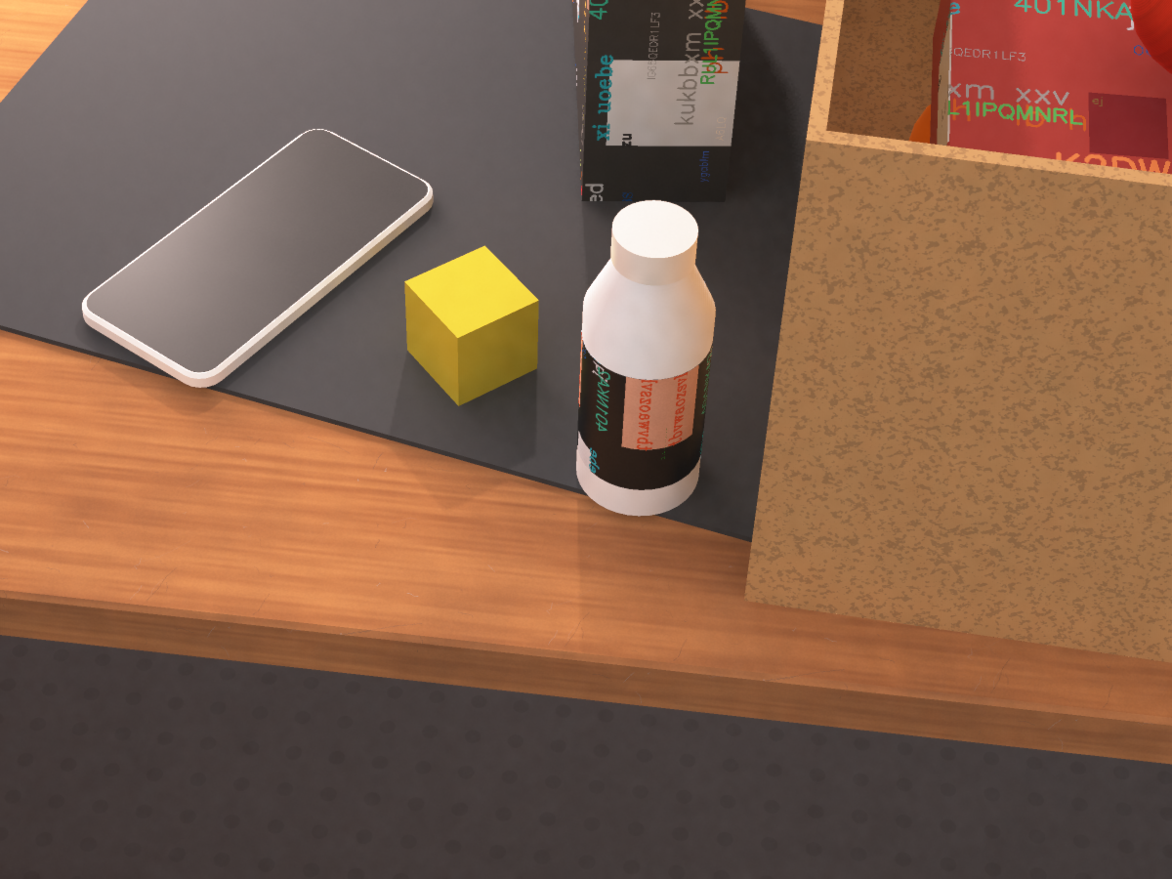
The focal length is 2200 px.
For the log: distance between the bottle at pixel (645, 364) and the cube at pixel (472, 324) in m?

0.100 m

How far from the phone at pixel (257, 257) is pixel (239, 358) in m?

0.057 m

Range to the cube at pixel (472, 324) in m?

0.853 m

